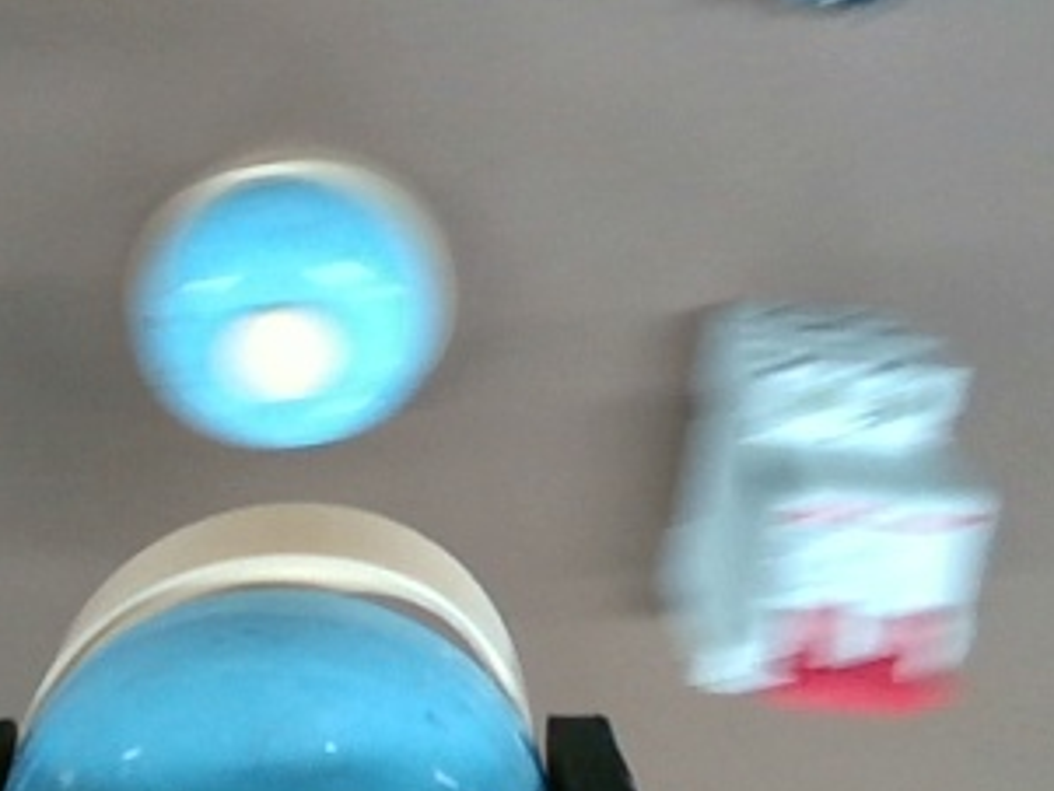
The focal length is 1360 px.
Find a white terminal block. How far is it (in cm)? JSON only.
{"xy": [831, 523], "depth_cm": 25.7}
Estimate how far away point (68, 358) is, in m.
0.32
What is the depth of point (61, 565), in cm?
33.4
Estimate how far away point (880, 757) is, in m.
0.35
